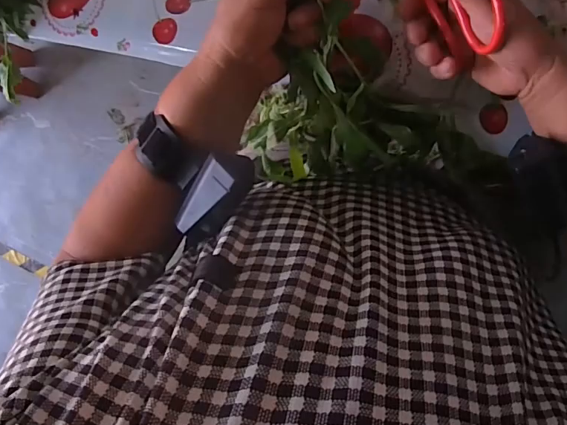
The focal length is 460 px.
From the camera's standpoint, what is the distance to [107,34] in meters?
0.406

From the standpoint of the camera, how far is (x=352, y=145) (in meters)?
0.351

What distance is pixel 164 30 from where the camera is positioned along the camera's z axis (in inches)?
15.45

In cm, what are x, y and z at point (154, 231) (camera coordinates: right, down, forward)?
(-10.0, 1.5, 34.6)

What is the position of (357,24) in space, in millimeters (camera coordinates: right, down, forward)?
(63, -156, 355)

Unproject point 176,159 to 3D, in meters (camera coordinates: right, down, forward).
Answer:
(-0.078, -0.039, 0.325)

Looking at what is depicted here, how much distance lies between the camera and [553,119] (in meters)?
0.282

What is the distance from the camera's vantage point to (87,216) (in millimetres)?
345

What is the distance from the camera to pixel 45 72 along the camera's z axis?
1.380 m

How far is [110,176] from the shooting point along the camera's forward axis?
33.9 cm

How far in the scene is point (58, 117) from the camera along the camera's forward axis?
1.300m

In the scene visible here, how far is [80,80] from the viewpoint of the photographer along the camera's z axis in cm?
131.3
